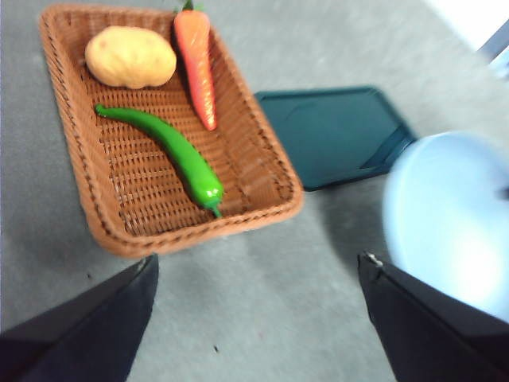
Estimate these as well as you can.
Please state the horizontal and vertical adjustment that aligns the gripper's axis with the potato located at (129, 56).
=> 5.2 in left and 2.8 in up
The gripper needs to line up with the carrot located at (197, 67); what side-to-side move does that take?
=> 2.8 in left
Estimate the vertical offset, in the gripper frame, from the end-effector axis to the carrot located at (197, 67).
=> 2.4 in up
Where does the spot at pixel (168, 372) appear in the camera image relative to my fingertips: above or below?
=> below
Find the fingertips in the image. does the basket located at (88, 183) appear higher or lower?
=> higher
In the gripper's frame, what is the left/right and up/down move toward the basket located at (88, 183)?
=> 5.3 in left and 0.9 in down
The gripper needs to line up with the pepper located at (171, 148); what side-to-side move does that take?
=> 3.5 in left
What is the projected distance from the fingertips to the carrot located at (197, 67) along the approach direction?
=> 12.5 in
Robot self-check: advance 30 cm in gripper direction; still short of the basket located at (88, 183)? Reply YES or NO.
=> NO
